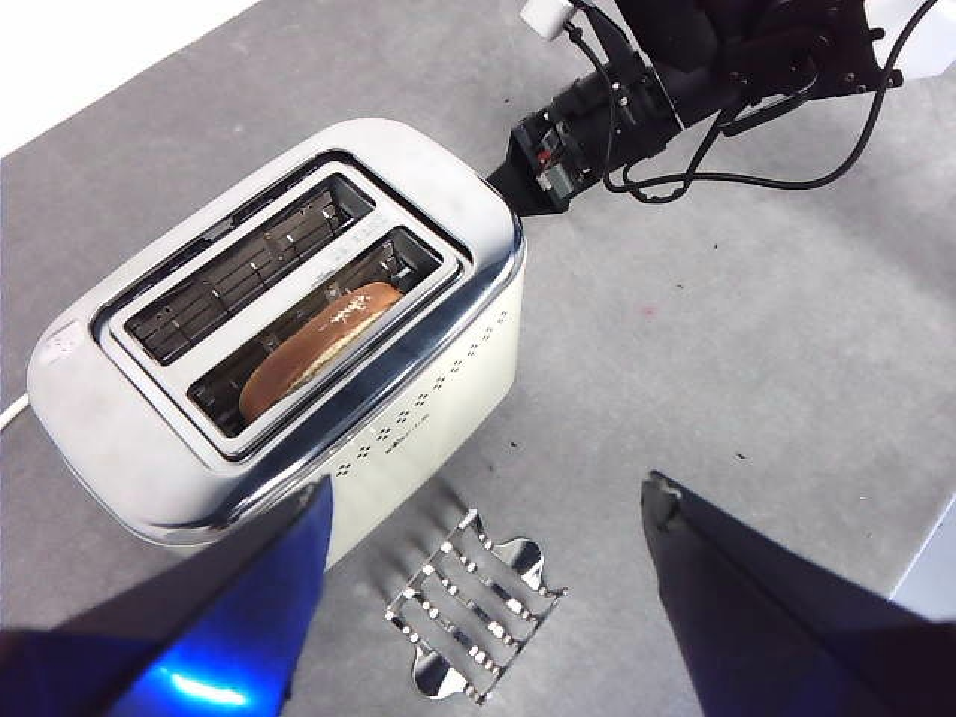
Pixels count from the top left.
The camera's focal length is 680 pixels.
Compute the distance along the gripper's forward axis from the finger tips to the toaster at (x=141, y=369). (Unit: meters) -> 0.193 meters
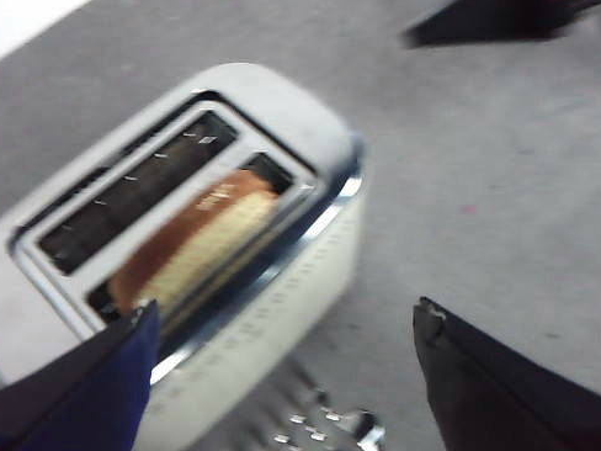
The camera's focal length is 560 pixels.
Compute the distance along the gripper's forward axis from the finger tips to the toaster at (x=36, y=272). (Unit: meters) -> 0.184 meters
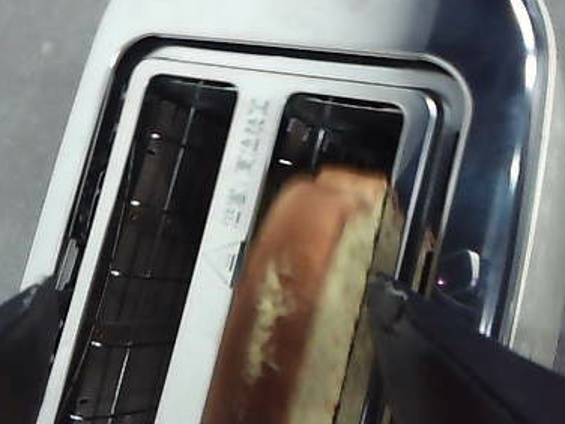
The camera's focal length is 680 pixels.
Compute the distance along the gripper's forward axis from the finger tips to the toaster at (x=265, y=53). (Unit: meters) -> 0.100 meters
